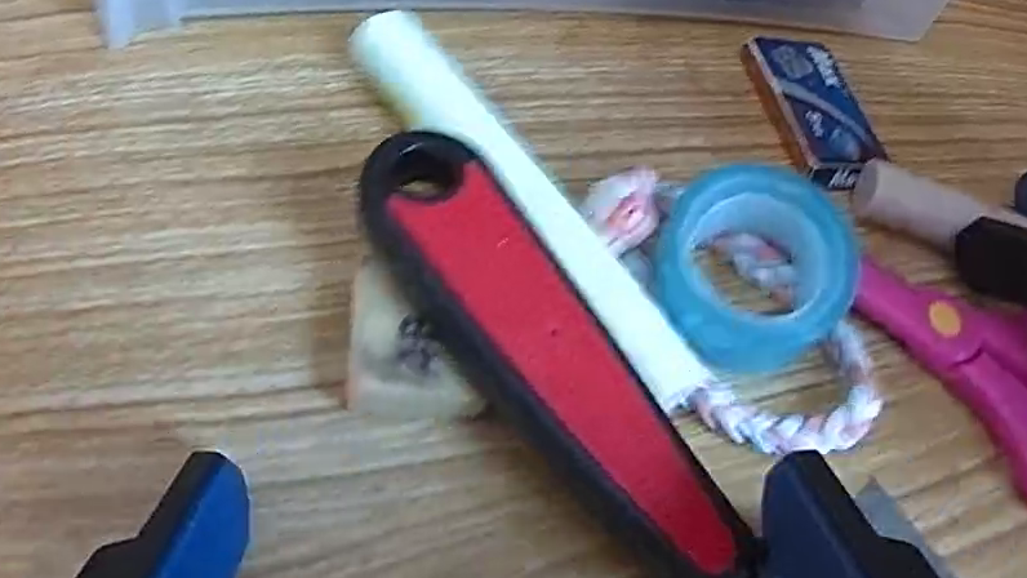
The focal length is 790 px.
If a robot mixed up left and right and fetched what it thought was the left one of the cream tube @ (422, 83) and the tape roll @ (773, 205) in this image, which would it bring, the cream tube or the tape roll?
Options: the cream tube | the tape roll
the tape roll
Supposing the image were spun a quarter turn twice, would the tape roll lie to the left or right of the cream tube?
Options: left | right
left
